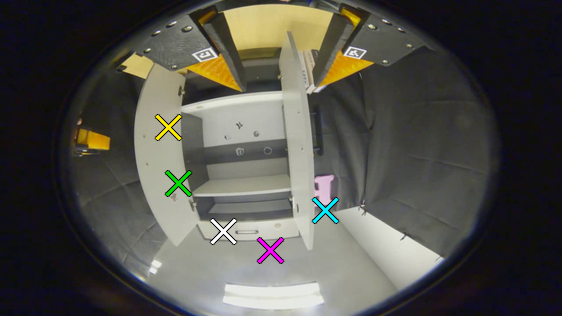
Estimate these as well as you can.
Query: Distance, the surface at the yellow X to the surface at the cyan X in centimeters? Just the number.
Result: 105.3
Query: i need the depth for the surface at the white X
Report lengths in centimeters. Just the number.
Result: 47.9
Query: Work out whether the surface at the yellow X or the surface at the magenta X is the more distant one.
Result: surface at the magenta X
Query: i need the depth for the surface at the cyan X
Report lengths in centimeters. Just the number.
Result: 90.8
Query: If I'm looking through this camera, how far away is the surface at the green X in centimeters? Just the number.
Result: 39.9
